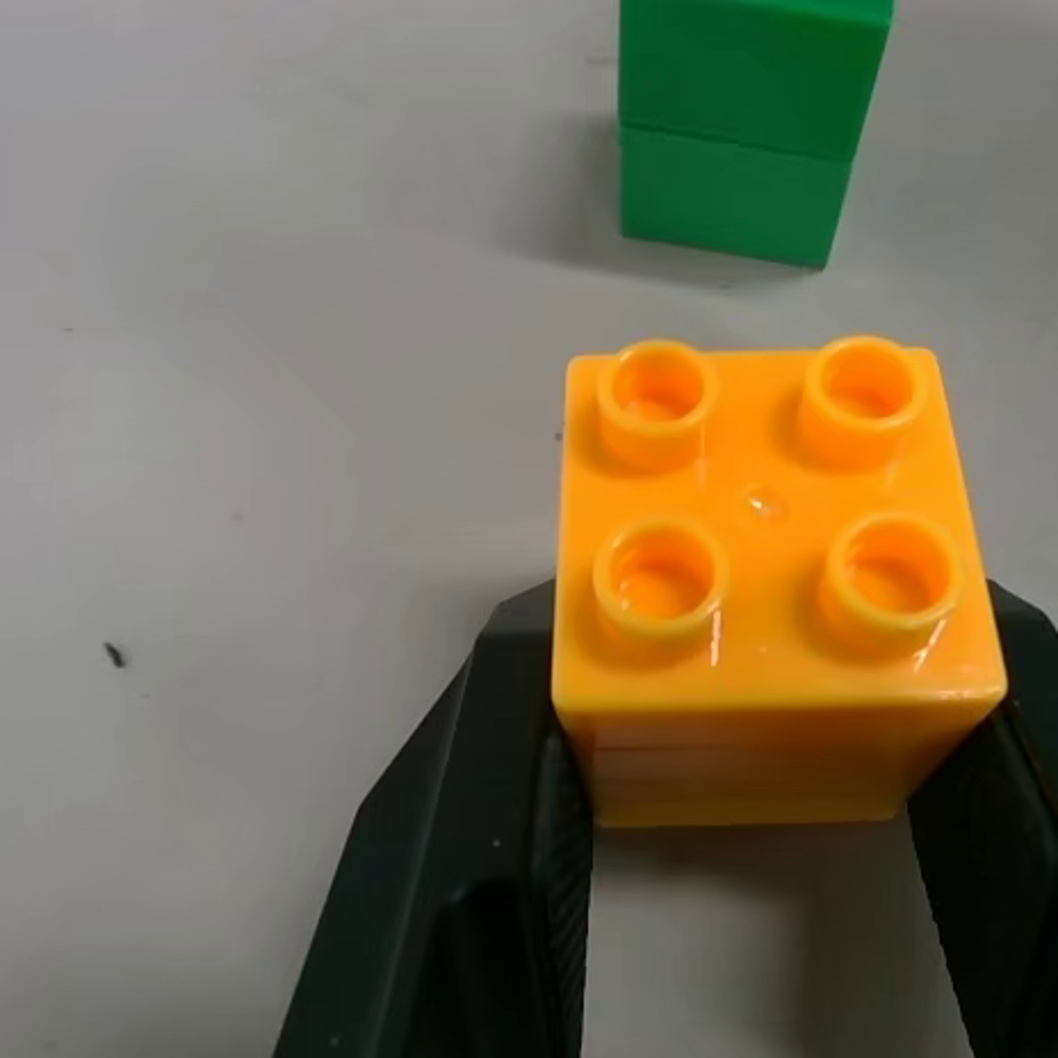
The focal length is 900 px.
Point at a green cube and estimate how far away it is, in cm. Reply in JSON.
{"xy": [749, 112], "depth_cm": 11.7}
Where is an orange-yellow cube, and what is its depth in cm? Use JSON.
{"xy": [762, 596], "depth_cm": 7.0}
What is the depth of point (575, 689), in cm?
6.7
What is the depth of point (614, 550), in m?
0.068
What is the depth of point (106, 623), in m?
0.109
